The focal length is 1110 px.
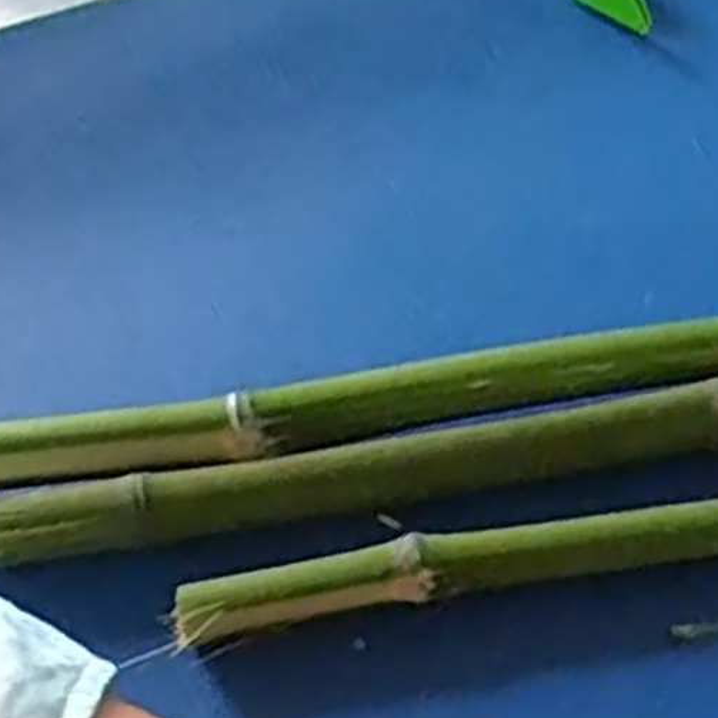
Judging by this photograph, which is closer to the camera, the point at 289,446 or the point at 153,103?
the point at 289,446

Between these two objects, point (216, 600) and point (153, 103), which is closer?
point (216, 600)

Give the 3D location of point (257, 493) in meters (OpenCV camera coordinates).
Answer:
(-0.030, 0.040, 0.326)

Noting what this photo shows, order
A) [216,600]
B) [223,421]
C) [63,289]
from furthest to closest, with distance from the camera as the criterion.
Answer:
[63,289] → [223,421] → [216,600]

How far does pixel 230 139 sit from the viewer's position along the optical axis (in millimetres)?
455

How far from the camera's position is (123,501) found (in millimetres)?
322

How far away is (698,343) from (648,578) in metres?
0.079

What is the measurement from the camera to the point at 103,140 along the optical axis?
44.2cm

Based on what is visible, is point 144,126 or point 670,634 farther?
point 144,126

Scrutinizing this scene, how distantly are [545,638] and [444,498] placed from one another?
5.5 cm

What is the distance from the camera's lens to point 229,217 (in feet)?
1.439

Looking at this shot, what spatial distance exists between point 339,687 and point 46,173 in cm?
24.4

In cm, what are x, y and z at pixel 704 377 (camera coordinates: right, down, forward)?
(10.9, 0.6, 34.7)

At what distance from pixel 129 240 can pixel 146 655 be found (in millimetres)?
183

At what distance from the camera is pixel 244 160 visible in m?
0.453

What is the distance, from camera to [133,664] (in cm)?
29.6

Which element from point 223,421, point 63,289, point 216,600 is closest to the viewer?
point 216,600

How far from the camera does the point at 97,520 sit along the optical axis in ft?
1.054

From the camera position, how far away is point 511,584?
1.031ft

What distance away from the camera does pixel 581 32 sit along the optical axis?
50.3 cm

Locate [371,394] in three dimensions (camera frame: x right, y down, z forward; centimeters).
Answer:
(0.4, 1.1, 34.2)

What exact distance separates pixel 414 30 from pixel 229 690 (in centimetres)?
31.0

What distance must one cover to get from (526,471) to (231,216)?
0.549ft
